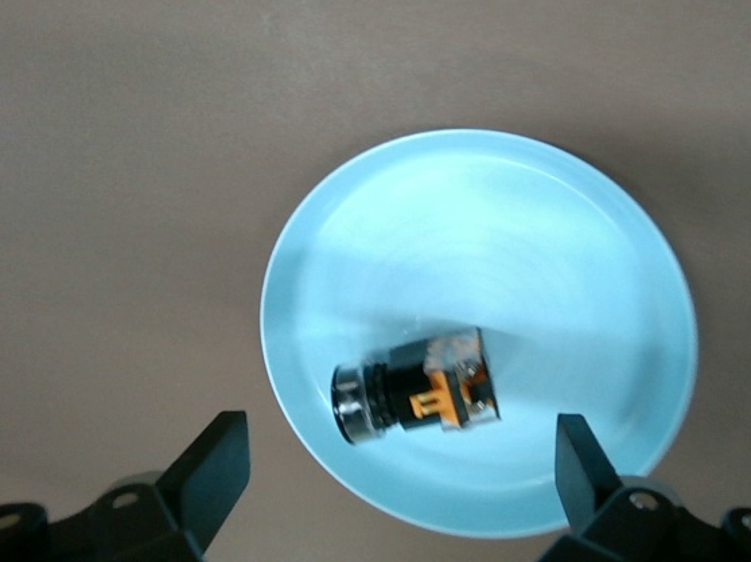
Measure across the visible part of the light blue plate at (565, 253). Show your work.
True span ≈ 18.4 cm
Opposite edges: (303, 442), (650, 219)
Span in the image = √((650 - 303)² + (442 - 219)²) = 412 px
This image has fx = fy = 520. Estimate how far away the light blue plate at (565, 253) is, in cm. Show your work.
Distance = focal length · true span / span in the image = 520 · 18.4 / 412 = 23.2 cm
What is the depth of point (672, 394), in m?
0.210
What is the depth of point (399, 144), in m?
0.207
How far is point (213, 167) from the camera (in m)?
0.244
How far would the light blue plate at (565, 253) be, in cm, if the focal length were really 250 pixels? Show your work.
Distance = focal length · true span / span in the image = 250 · 18.4 / 412 = 11.2 cm
